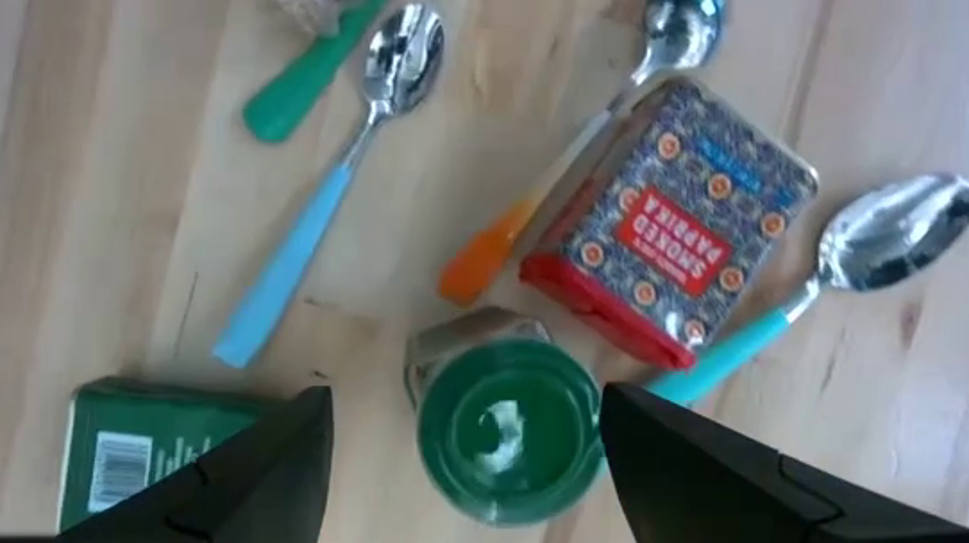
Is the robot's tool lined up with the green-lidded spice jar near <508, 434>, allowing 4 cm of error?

Yes

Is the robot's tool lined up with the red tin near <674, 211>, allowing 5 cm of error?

No

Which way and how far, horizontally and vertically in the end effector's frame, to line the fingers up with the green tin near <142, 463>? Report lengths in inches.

Left by 4.4 in, then down by 2.6 in

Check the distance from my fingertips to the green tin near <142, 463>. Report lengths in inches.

6.0 in

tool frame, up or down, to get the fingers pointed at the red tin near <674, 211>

Up

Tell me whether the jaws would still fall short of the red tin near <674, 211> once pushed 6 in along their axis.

No

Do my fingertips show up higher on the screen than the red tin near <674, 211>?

No

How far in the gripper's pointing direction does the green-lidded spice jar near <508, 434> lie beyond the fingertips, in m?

0.020 m

